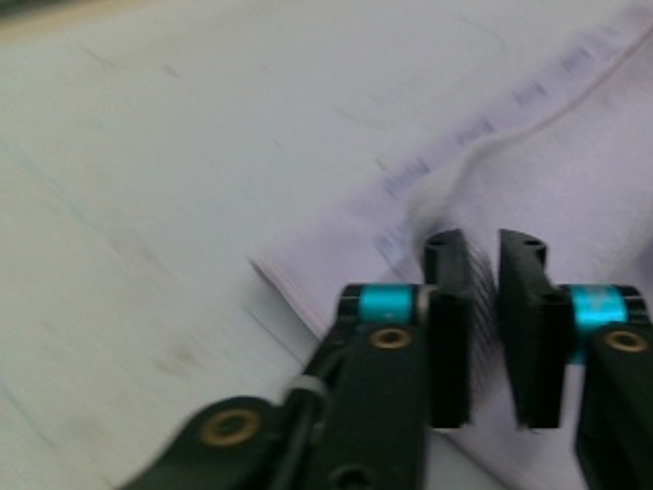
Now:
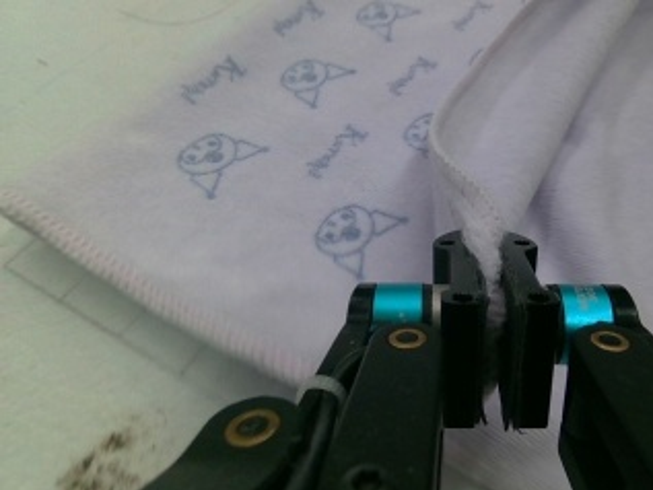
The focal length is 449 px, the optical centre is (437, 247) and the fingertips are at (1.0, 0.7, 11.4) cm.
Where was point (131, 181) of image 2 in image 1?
[342, 254]
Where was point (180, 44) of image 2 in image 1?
[381, 142]
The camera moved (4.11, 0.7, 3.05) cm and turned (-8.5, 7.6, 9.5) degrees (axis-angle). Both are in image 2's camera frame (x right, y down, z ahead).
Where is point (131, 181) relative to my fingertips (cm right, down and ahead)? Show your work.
In image 1: (342, 254)
Lens distortion: small
With the camera's turn undone = (342, 254) rotated by (8.5, -7.6, -9.5) degrees = (274, 208)
Parallax in x = 274 − 131 = 143 px
Pixels from centre = 274 − 437 = -163 px
Depth = (focal length × move right − pixels from centre × move ahead) ÷ parallax = (449 × 4.11 − (-163) × 3.05) ÷ 143 = (1845.39 − (-497.15)) ÷ 143 = 2342.54 ÷ 143 = 16.4 cm
Right of the camera = (x − centre x) × depth ÷ focal length = (131 − 437) × 16.4 ÷ 449 = -11.2 cm
Down from the camera = (y − centre y) × depth ÷ focal length = (181 − 247) × 16.4 ÷ 449 = -2.4 cm
From the fingertips = (right, down, depth) − fingertips = (-11.2, -2.4, 16.4) − (1.0, 0.7, 11.4) = (-12.2, -3.1, 5.0) cm
Is that point where the fingertips would close? no
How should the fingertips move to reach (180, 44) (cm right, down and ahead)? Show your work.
In image 1: (381, 142)
Lens distortion: small
With the camera's turn undone = (381, 142) rotated by (8.5, -7.6, -9.5) degrees = (291, 82)
Parallax in x = 291 − 180 = 111 px
Pixels from centre = 291 − 437 = -146 px
Depth = (focal length × move right − pixels from centre × move ahead) ÷ parallax = (449 × 4.11 − (-146) × 3.05) ÷ 111 = (1845.39 − (-445.3)) ÷ 111 = 2290.69 ÷ 111 = 20.6 cm
Right of the camera ≈ -11.9 cm
Down from the camera ≈ -9.5 cm
From the fingertips = (right, down, depth) − fingertips = (-11.9, -9.5, 20.6) − (1.0, 0.7, 11.4) = (-12.9, -10.2, 9.2) cm
Is that point where the fingertips would close? no
